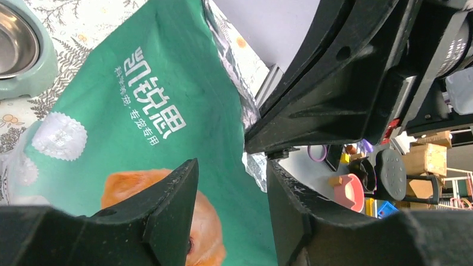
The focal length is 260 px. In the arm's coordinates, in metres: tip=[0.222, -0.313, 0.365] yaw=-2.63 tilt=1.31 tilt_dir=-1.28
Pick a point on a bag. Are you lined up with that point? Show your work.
Bag: at (146, 112)
Where the gripper would land if it went straight down: (91, 204)
Error right in the image ≈ -0.040 m, ignoring height (the point only appears right of the landing spot because of the viewpoint)
Error up in the image ≈ 0.034 m
Image right, in the arm's axes = (cos(yaw), sin(yaw)) = (cos(-2.63), sin(-2.63)) = (-0.872, -0.490)
Image up, in the arm's axes = (-sin(yaw), cos(yaw)) = (0.490, -0.872)
Move = error right × image right + error up × image up = -0.040 × (-0.872, -0.490) + 0.034 × (0.490, -0.872) = (0.052, -0.010) m
New position = tip + move = (0.222, -0.313) + (0.052, -0.010) = (0.274, -0.323) m
Length of the move = √(0.052² + (-0.010)²) = 0.053 m
Lined up (within 0.02 m)? 0.053 ≥ 0.02, so no
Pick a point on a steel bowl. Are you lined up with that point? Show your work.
Steel bowl: at (8, 39)
Where the gripper would land if it went straight down: (91, 204)
Error right in the image ≈ -0.154 m
Error up in the image ≈ 0.220 m
Image right, in the arm's axes = (cos(yaw), sin(yaw)) = (cos(-2.63), sin(-2.63)) = (-0.872, -0.490)
Image up, in the arm's axes = (-sin(yaw), cos(yaw)) = (0.490, -0.872)
Move = error right × image right + error up × image up = -0.154 × (-0.872, -0.490) + 0.220 × (0.490, -0.872) = (0.242, -0.116) m
New position = tip + move = (0.222, -0.313) + (0.242, -0.116) = (0.464, -0.429) m
Length of the move = √(0.242² + (-0.116)²) = 0.268 m
Lined up (within 0.02 m)? 0.268 ≥ 0.02, so no
